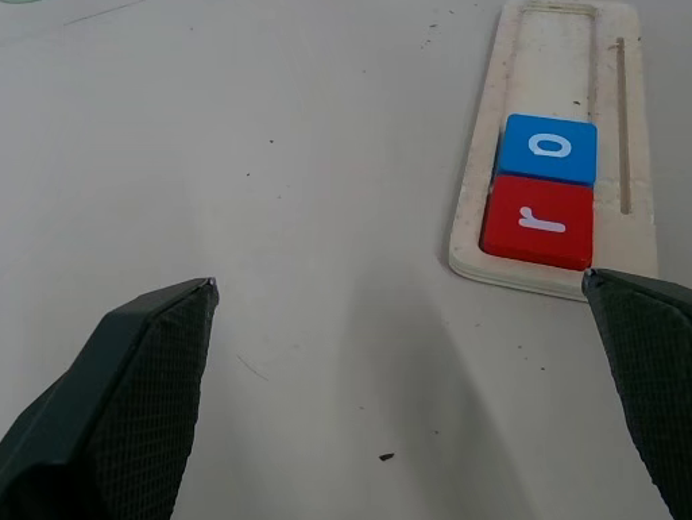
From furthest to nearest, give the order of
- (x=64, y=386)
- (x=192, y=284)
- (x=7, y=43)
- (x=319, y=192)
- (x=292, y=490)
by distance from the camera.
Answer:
1. (x=7, y=43)
2. (x=319, y=192)
3. (x=292, y=490)
4. (x=192, y=284)
5. (x=64, y=386)

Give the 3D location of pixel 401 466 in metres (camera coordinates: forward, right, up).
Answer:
(0.133, 0.014, -0.052)

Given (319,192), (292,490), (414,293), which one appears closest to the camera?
(292,490)

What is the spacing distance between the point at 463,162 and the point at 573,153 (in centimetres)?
4.1

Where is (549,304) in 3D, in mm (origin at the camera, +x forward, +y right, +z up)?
(160, 62, -13)

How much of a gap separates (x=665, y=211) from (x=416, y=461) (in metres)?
0.121

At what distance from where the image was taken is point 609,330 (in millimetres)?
92

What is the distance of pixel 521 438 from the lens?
0.439ft

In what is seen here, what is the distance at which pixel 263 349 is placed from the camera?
0.161 metres

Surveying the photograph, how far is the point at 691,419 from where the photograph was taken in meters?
0.069

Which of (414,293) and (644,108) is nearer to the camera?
(414,293)

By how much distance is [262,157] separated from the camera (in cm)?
21.2

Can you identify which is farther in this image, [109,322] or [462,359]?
[462,359]

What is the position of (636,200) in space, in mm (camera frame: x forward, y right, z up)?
(179, 99, 20)

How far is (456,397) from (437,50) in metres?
0.176

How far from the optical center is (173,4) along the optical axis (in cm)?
30.6

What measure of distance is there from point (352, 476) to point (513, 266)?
3.06 inches

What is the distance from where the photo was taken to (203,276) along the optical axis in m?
0.177

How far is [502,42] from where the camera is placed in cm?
24.5

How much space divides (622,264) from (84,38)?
28.8 centimetres

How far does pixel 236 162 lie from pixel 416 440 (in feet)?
0.422

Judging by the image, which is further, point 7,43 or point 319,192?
point 7,43

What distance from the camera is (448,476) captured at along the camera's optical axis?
13.0 cm
